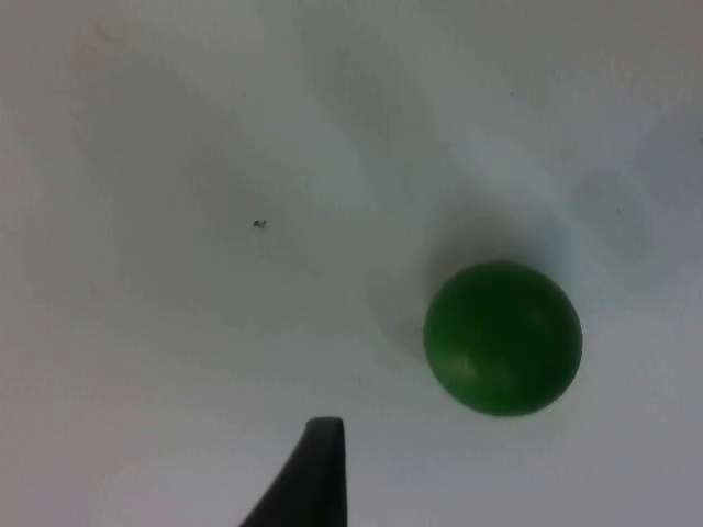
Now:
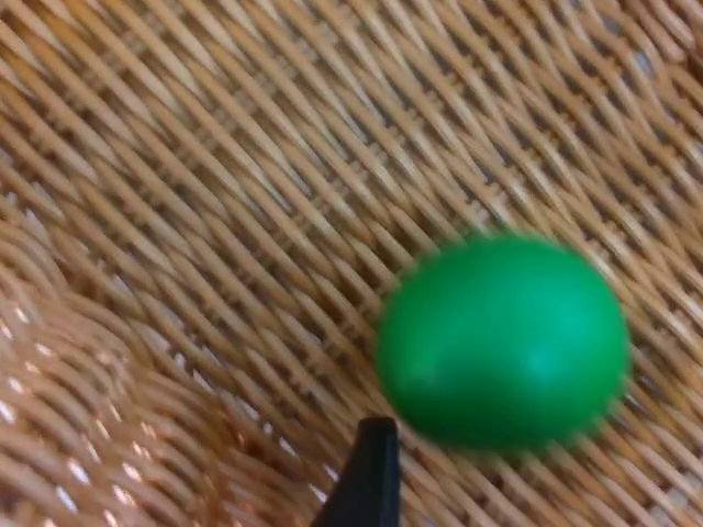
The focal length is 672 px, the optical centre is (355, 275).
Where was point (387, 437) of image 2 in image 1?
on the gripper
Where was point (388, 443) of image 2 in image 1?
on the gripper
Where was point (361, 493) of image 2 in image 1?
on the gripper
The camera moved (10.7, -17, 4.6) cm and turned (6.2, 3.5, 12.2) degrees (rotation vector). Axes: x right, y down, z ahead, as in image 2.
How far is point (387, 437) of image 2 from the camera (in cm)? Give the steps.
In image 1: it moves with the camera, so can't triangulate
Depth by eye ≈ 10.8 cm
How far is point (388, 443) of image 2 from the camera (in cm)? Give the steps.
In image 1: it moves with the camera, so can't triangulate
Depth by eye ≈ 10.5 cm
